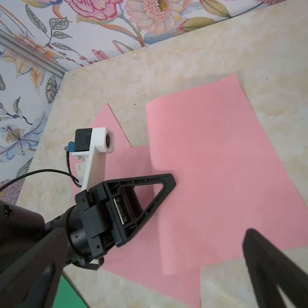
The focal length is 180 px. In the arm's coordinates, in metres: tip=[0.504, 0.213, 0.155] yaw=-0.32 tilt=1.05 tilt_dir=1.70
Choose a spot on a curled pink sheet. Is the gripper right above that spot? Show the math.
Curled pink sheet: pixel (211, 164)
Going straight down, the gripper lands at: (236, 236)
Gap right in the picture ≈ -0.015 m
Gap up in the picture ≈ 0.075 m
Picture right, in the arm's axes = (cos(yaw), sin(yaw)) = (cos(-0.32), sin(-0.32)) = (0.949, -0.315)
Picture up, in the arm's axes = (-sin(yaw), cos(yaw)) = (0.315, 0.949)
Move = gap right · picture right + gap up · picture up = -0.015 · (0.949, -0.315) + 0.075 · (0.315, 0.949) = (0.009, 0.076) m
Target = tip + move = (0.504, 0.213) + (0.009, 0.076) = (0.513, 0.289) m
Distance to move = √(0.009² + 0.076²) = 0.077 m
Lined up (within 0.02 m)? 0.077 ≥ 0.02, so no
